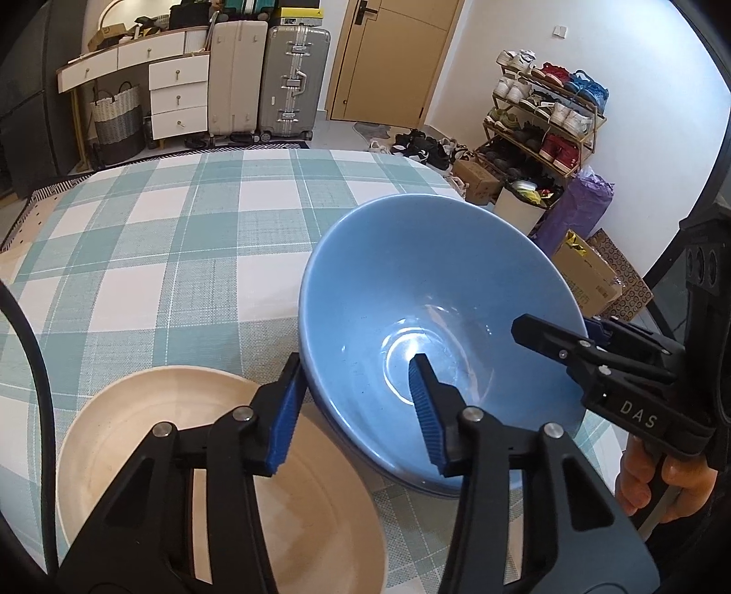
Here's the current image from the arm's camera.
**what is the distance from camera to pixel column 569, row 220 minus the distance to pixel column 151, row 284**
1.03 m.

**Let me know whether the cream plate at column 137, row 411 is farther from the camera than 0.06 m.**
Yes.

**I want to know how far pixel column 256, row 92 is from the camera.**
1.46 m.

**Estimate the distance from the camera to pixel column 415, row 136.**
2.19 m.

**Compare the depth of pixel column 508, row 101 and pixel column 283, row 117. Which is farther?**
Pixel column 283, row 117.

**Pixel column 569, row 220 and pixel column 256, row 92: distance?**
2.13 m.

